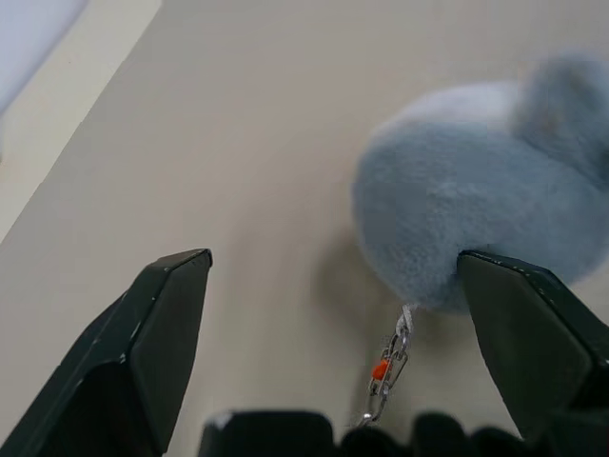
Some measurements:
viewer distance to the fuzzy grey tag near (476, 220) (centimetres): 9.6
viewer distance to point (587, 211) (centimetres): 9.9
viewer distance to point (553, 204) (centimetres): 9.8
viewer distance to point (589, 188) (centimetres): 9.8
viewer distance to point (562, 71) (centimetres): 9.2
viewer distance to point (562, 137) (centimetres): 9.5
